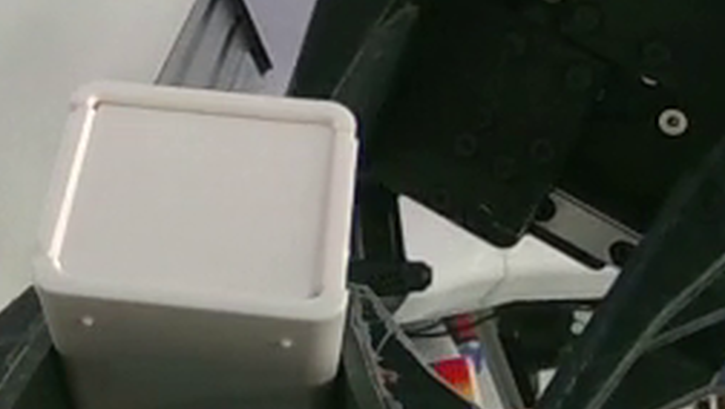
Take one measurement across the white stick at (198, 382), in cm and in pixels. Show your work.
Actual span ≈ 2.7 cm
Edge pixels: (67, 366), (327, 399)
Span in the image = √((327 - 67)² + (399 - 366)²) = 262 px
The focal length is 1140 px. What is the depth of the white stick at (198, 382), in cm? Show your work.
Depth = focal length · actual span / span in the image = 1140 · 2.7 / 262 = 11.7 cm
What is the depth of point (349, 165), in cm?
11.1
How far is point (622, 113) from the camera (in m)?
0.23
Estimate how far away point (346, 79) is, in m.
0.21
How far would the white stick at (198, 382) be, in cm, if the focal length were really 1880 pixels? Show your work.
Depth = focal length · actual span / span in the image = 1880 · 2.7 / 262 = 19.4 cm
